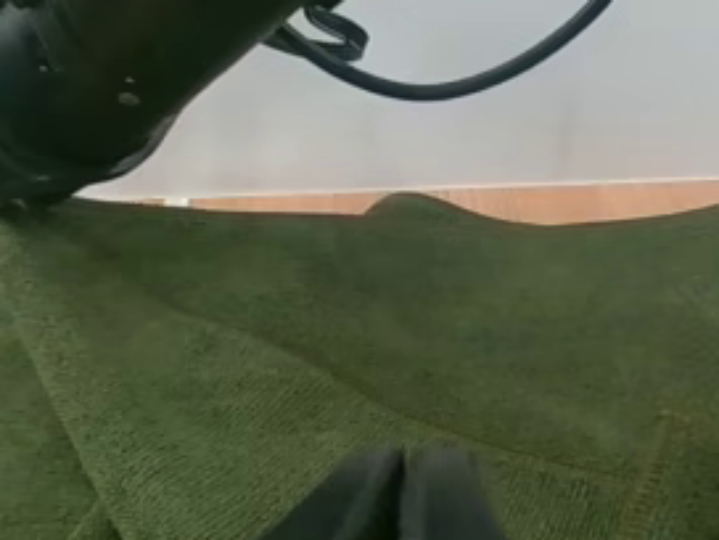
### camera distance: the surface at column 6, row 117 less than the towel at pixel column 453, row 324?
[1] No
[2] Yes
[2]

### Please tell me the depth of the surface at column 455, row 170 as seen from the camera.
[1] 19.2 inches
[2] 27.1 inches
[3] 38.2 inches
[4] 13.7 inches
[1]

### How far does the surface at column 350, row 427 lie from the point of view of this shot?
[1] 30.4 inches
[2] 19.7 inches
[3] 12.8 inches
[3]

